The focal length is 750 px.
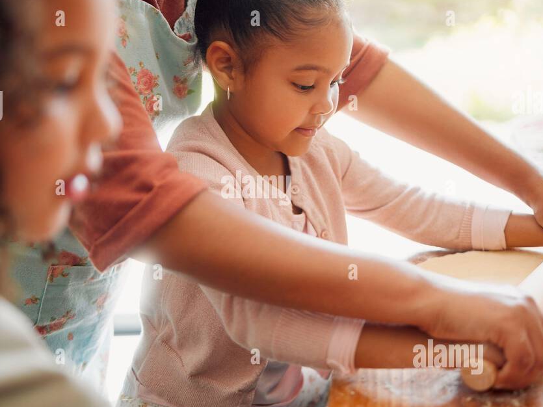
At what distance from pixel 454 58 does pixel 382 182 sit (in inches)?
43.9

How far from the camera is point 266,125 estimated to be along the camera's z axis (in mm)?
1127

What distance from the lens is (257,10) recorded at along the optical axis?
3.62ft

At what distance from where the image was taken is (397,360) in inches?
33.4

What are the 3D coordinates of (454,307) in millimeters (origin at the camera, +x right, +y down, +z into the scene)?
(199, 113, 814)

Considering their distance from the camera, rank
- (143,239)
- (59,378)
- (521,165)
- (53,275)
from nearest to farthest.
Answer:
1. (59,378)
2. (143,239)
3. (53,275)
4. (521,165)

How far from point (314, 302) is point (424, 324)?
0.13 m

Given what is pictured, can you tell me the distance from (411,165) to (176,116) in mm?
1377

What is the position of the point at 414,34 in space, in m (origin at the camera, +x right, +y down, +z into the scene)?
(0.42, -0.50, 2.23)

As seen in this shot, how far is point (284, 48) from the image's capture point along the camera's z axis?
109cm

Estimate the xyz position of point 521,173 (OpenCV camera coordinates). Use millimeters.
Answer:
(412, -50, 1244)

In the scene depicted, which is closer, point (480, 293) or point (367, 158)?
point (480, 293)

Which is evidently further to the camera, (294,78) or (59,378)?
(294,78)

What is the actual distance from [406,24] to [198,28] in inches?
46.0

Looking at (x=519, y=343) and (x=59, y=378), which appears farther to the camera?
(x=519, y=343)

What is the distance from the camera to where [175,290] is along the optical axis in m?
1.06

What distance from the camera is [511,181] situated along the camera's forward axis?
1.25 meters

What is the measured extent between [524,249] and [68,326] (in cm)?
73

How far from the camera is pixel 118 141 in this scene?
82cm

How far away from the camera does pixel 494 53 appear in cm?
225

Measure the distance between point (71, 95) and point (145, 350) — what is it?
2.19ft

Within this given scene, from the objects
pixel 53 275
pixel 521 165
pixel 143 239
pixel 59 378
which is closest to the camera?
pixel 59 378

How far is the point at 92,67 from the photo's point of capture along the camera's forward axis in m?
0.52
